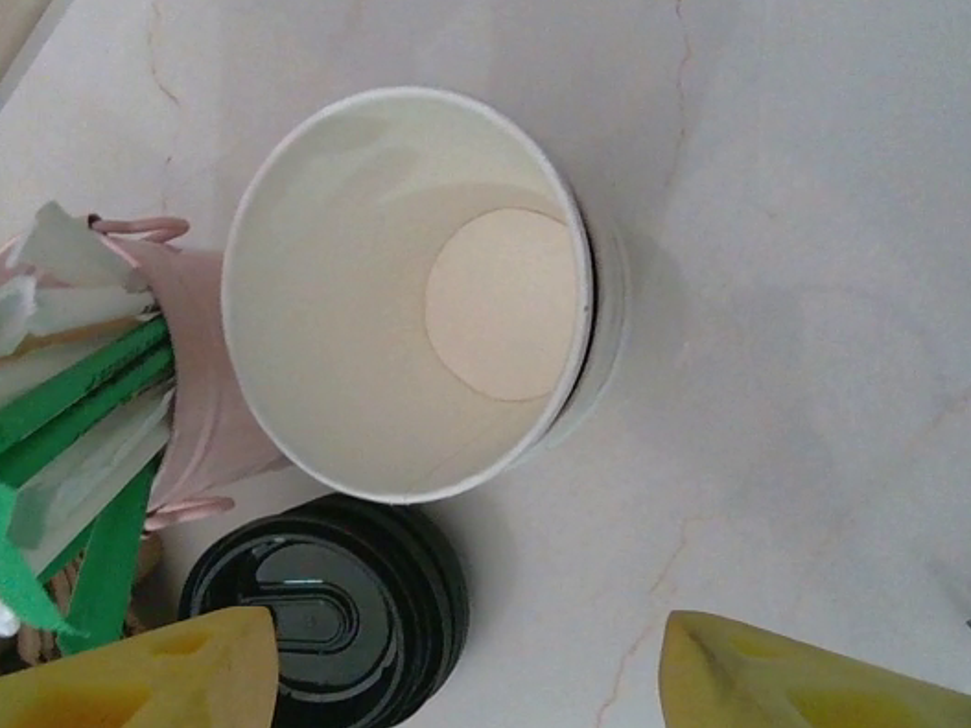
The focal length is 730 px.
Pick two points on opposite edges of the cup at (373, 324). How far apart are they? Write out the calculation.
True size ≈ 8.7 cm
Edges: (257, 418), (560, 175)
Size in the image = √((560 - 257)² + (418 - 175)²) = 388 px
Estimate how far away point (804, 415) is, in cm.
24.7
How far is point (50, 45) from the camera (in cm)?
35.9
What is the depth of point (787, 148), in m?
0.24
